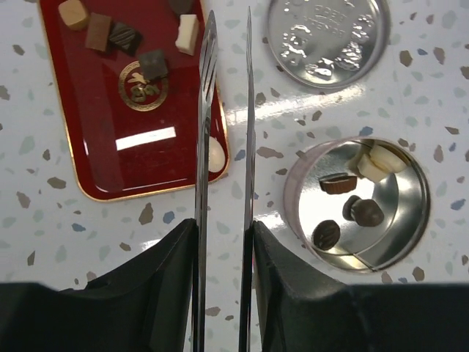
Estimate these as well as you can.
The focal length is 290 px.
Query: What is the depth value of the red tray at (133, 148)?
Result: 32.0 cm
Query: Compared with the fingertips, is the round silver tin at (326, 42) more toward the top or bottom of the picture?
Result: Top
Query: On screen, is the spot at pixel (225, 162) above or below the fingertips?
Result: Above
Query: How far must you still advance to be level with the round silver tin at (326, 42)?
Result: 24.6 cm
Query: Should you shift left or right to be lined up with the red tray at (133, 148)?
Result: Left
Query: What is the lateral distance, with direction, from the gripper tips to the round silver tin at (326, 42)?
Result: Right 10.8 cm
